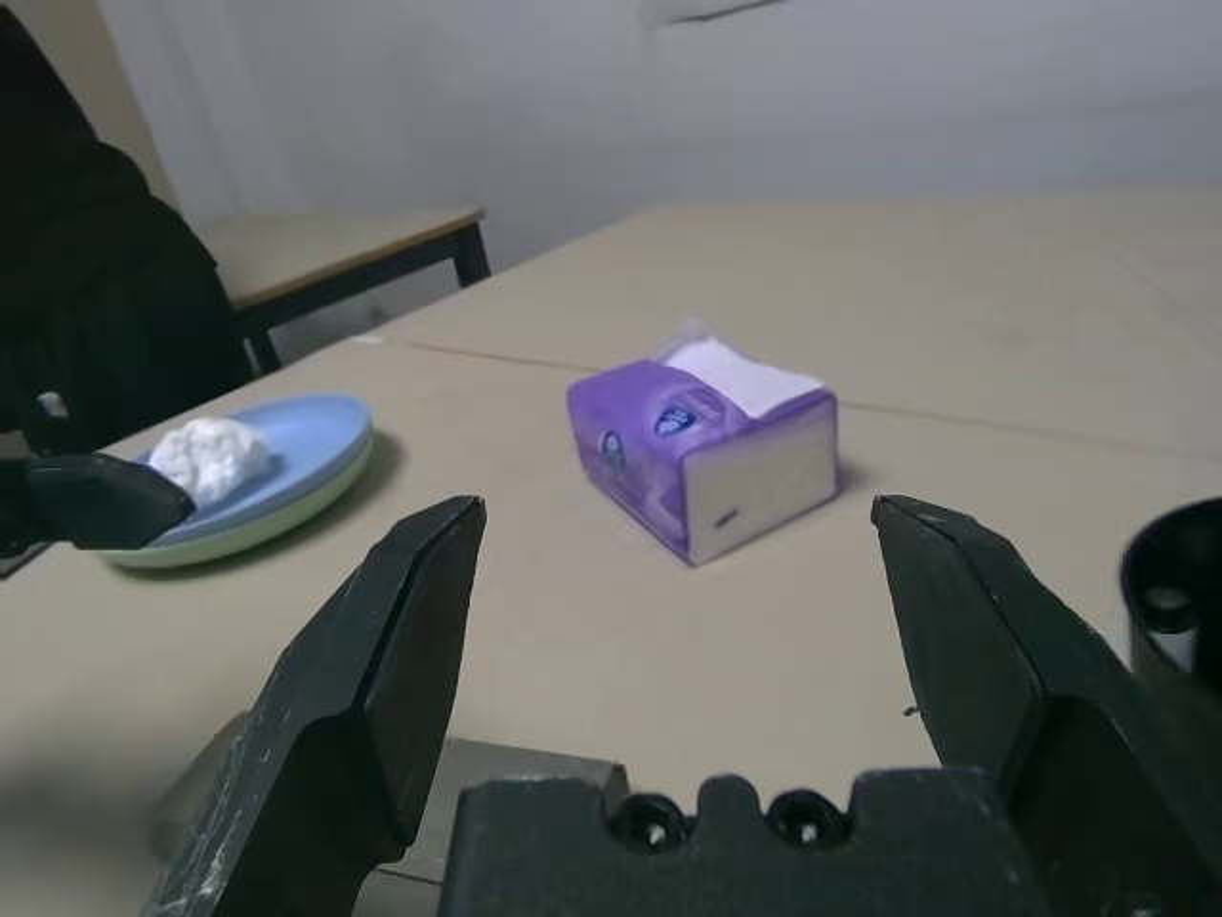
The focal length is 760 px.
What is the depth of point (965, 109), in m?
1.147
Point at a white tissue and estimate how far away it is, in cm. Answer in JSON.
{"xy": [210, 457], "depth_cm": 46.4}
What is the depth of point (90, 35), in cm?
222.0
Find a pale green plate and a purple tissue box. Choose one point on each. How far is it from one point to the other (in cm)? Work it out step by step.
Pale green plate: pixel (260, 530), depth ~ 43.0 cm
Purple tissue box: pixel (711, 476), depth ~ 34.6 cm
Gap across the image ~ 24.8 cm
Depth gap = 43.0 - 34.6 = 8.4 cm
Straight-line distance = sqrt(gap across the image**2 + depth gap**2) = sqrt(24.8**2 + 8.4**2) = 26.2 cm
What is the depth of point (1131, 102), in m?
1.019
